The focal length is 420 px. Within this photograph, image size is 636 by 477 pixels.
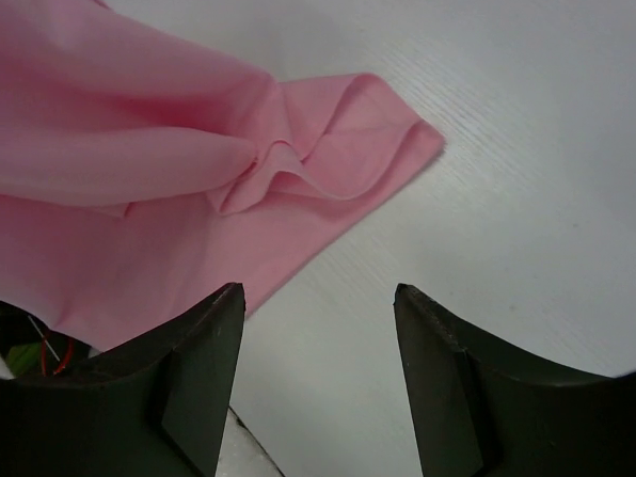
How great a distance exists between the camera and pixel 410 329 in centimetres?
12.1

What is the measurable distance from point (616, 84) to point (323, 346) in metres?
0.27

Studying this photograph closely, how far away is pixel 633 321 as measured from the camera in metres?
0.26

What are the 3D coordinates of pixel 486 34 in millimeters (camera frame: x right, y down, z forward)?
(121, -147, 300)

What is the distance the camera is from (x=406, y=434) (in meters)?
0.28

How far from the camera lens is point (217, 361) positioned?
113 mm

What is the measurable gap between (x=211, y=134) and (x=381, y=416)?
0.729ft

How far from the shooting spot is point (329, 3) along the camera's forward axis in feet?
1.08

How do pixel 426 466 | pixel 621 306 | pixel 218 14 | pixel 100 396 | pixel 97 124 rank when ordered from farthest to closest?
pixel 218 14 > pixel 621 306 > pixel 97 124 > pixel 426 466 > pixel 100 396

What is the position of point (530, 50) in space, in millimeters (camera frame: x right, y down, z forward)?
(150, -132, 291)

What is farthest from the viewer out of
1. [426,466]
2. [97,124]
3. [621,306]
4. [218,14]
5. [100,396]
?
[218,14]

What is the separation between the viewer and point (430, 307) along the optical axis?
0.11m

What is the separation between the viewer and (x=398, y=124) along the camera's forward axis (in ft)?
1.00

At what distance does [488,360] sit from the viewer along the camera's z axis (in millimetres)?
78

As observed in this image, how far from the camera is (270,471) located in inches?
11.62

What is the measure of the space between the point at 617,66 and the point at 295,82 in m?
0.22

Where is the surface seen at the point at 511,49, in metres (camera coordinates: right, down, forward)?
(0.137, -0.134, 0.294)

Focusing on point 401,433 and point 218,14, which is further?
point 218,14

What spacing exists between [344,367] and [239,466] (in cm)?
10.5

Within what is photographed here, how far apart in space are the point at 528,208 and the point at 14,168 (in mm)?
292

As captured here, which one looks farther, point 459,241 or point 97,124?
point 459,241

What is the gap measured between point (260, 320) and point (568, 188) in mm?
230

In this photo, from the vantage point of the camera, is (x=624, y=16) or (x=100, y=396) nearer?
(x=100, y=396)
